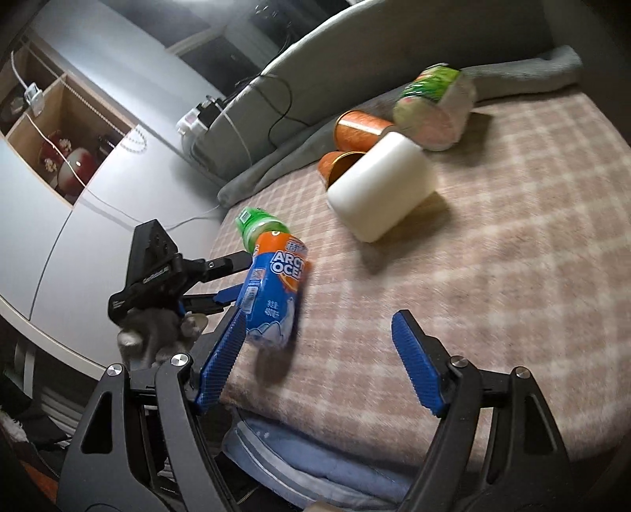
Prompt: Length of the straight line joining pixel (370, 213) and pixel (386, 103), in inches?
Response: Just about 8.4 inches.

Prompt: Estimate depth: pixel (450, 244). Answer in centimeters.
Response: About 18.6 centimeters.

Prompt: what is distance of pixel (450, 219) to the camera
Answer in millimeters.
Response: Depth: 199 millimeters.

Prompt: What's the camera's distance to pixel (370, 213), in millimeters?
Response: Around 206 millimeters.

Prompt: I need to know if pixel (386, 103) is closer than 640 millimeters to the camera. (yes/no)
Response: Yes

